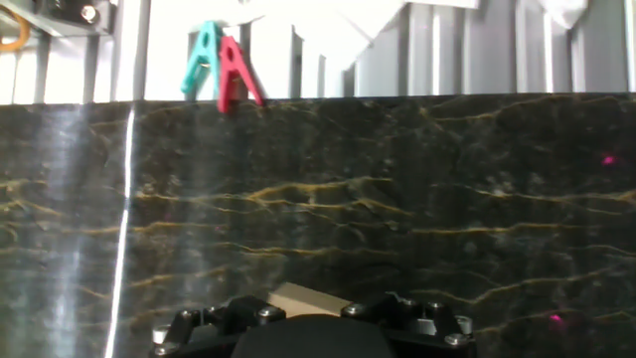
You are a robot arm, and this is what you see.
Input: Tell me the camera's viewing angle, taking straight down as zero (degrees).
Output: 7
